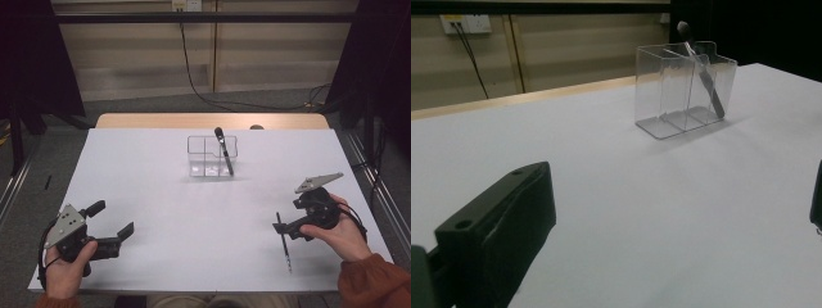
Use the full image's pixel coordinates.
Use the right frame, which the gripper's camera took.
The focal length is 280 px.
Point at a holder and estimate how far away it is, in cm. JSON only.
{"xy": [685, 90], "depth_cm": 33.3}
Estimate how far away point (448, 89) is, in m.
1.222
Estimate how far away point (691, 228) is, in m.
0.230
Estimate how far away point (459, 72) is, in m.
1.219
